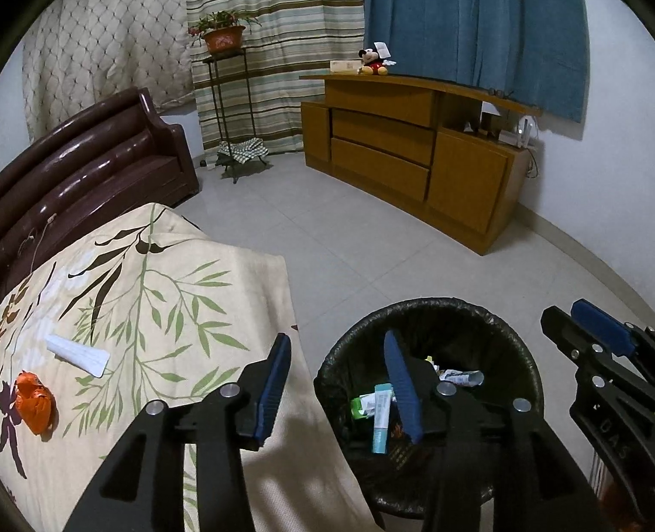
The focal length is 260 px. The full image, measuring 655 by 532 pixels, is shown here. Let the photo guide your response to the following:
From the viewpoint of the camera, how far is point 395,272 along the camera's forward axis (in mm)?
1020

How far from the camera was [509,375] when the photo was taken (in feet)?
0.77

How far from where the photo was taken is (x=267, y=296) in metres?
0.20

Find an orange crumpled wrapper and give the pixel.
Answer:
(33, 404)

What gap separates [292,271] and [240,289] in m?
0.87

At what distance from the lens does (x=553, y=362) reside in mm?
635

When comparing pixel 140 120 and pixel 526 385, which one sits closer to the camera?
pixel 526 385

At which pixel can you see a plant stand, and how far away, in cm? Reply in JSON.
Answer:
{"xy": [223, 121], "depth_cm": 159.5}

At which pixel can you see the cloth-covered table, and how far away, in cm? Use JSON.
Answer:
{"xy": [170, 295], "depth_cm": 18.2}

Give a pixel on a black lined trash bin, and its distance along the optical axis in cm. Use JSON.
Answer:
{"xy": [522, 359], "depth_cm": 21.8}

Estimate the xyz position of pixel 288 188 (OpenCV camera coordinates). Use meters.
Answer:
(-0.243, -0.483, 1.590)

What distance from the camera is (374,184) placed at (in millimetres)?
1392

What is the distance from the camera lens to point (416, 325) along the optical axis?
30.7 cm

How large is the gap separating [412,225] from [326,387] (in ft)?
3.69

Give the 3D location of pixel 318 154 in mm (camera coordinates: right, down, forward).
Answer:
(-66, -731, 1629)

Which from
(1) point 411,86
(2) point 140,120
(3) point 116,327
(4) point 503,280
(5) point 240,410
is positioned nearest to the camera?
(5) point 240,410

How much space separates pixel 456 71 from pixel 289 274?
1423 mm

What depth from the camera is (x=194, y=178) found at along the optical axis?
1602mm

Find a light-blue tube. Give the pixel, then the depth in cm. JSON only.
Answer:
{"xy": [381, 419], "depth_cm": 26.7}

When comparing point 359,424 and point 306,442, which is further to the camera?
point 359,424

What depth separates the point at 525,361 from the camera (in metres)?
0.21

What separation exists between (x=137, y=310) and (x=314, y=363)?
65.4cm

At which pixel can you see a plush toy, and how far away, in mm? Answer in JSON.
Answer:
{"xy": [373, 61], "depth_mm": 1082}
